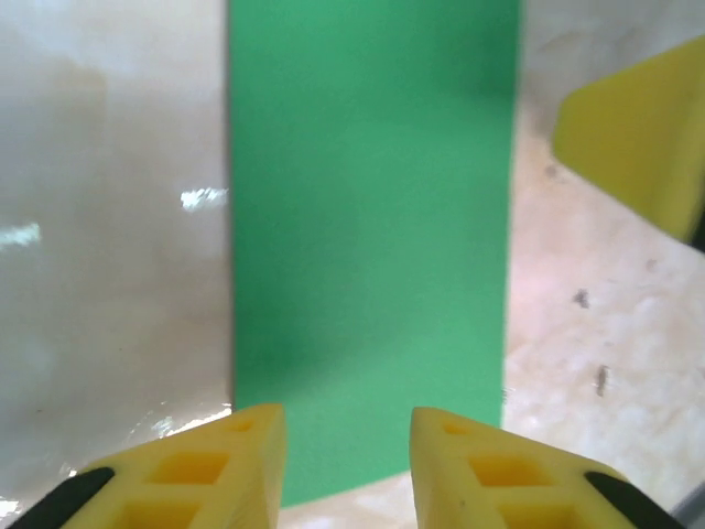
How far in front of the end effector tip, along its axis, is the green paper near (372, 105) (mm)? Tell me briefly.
The approach depth from the fingertips to the green paper near (372, 105) is about 58mm.

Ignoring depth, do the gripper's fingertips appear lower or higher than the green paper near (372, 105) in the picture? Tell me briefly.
In the picture, the gripper's fingertips appear lower than the green paper near (372, 105).

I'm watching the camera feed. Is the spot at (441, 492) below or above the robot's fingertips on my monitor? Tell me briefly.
In the picture, the spot at (441, 492) is below the robot's fingertips.

